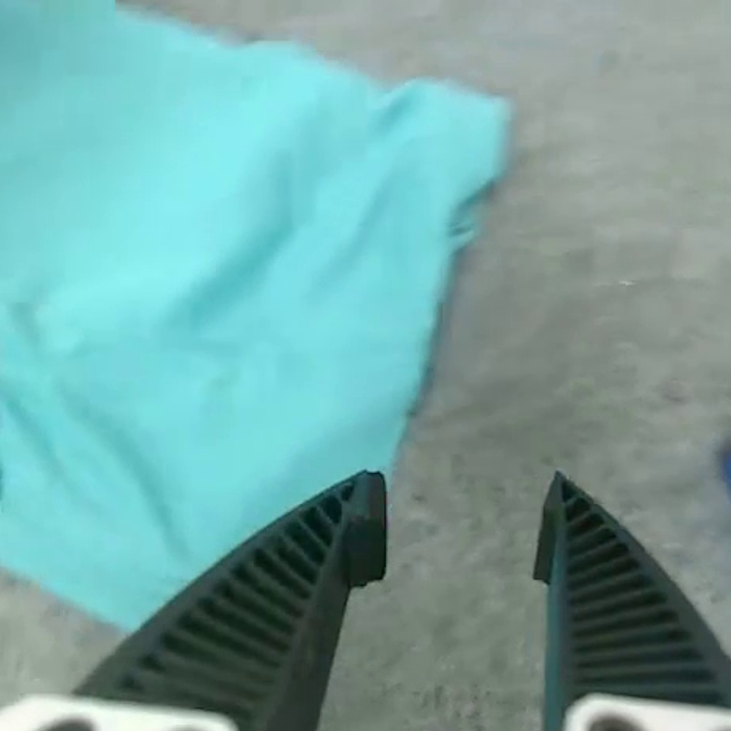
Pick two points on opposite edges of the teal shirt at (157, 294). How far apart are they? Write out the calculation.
Physical size ≈ 20.2 cm
Edge pixels: (82, 607), (219, 40)
Apparent size = √((219 - 82)² + (607 - 40)²) = 583 px
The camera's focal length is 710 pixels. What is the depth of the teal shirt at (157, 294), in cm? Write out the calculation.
Distance = focal length × physical size / apparent size = 710 × 20.2 / 583 = 24.6 cm
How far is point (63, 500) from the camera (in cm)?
22.9
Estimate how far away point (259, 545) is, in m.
0.11
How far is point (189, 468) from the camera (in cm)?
23.8
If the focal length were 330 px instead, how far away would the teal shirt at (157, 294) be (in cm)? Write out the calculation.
Distance = focal length × physical size / apparent size = 330 × 20.2 / 583 = 11.4 cm
